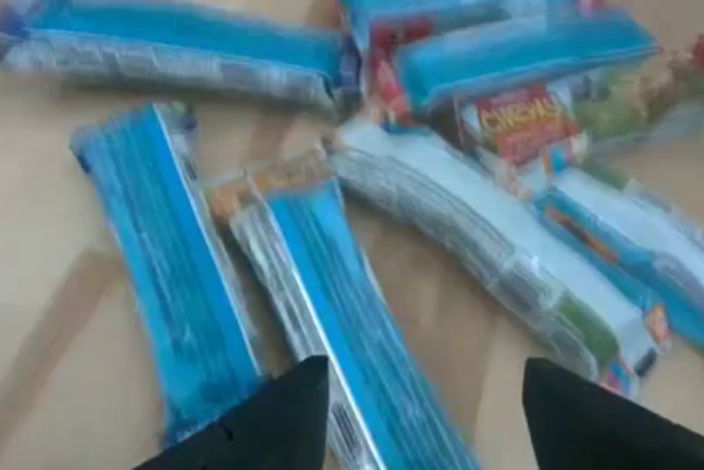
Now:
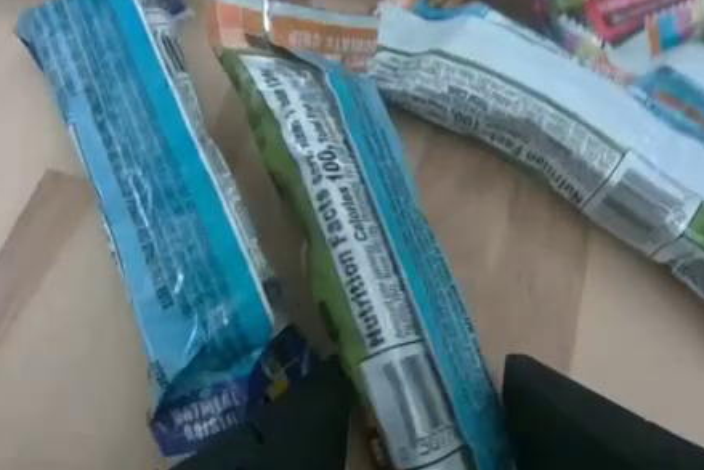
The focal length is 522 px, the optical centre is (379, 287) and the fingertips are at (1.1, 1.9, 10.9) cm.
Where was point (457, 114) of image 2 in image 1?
[401, 206]
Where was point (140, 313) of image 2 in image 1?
[157, 358]
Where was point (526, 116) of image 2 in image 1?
[449, 214]
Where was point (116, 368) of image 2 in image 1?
[135, 398]
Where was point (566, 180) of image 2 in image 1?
[475, 264]
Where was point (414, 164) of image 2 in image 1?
[372, 241]
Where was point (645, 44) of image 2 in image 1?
[541, 167]
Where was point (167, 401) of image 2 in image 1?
[174, 423]
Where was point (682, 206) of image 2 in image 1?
[551, 291]
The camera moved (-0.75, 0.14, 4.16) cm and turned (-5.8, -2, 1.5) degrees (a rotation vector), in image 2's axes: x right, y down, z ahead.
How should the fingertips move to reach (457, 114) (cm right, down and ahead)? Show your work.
Same point in image 1: (401, 206)
Lens distortion: small
With the camera's turn undone = (401, 206) rotated by (5.8, 2, -1.5) degrees = (417, 150)
Shift in x = 417 - 457 = -40 px
Pixels from centre = 417 - 379 = 38 px
Depth = (focal length * move right - pixels from centre * move ahead) / shift = (522 * (-0.75) - 38 * 4.16) / (-40) = (-391.5 - 158.08) / (-40) = -549.58 / (-40) = 13.7 cm
Right of the camera = (x - centre x) * depth / focal length = (457 - 379) * 13.7 / 522 = 2.0 cm
Down from the camera = (y - centre y) * depth / focal length = (114 - 287) * 13.7 / 522 = -4.5 cm
From the fingertips = (right, down, depth) - fingertips = (2.0, -4.5, 13.7) - (1.1, 1.9, 10.9) = (0.9, -6.4, 2.8) cm
Between the fingers? no
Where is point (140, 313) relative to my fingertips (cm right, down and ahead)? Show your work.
Same point in image 1: (157, 358)
Lens distortion: small
With the camera's turn undone = (157, 358) rotated by (5.8, 2, -1.5) degrees = (181, 310)
Shift in x = 181 - 140 = 41 px
Pixels from centre = 181 - 379 = -198 px
Depth = (focal length * move right - pixels from centre * move ahead) / shift = (522 * (-0.75) - (-198) * 4.16) / 41 = (-391.5 - (-823.68)) / 41 = 432.18 / 41 = 10.5 cm
Right of the camera = (x - centre x) * depth / focal length = (140 - 379) * 10.5 / 522 = -4.8 cm
Down from the camera = (y - centre y) * depth / focal length = (313 - 287) * 10.5 / 522 = 0.5 cm
From the fingertips = (right, down, depth) - fingertips = (-4.8, 0.5, 10.5) - (1.1, 1.9, 10.9) = (-5.9, -1.4, -0.4) cm
Between the fingers? no
